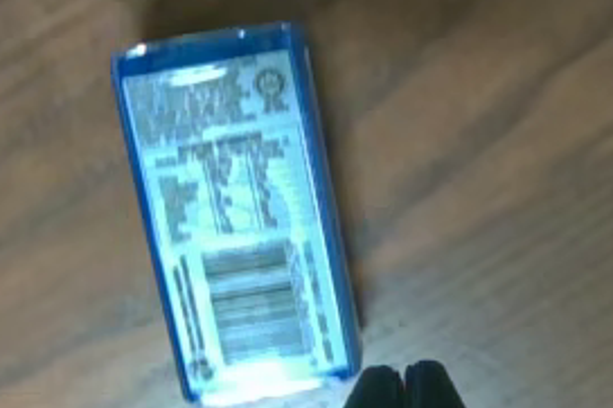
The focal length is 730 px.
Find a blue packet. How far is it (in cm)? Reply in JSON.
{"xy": [215, 89], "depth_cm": 14.6}
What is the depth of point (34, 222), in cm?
17.4
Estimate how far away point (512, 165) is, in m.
0.172
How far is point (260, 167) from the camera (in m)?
0.148
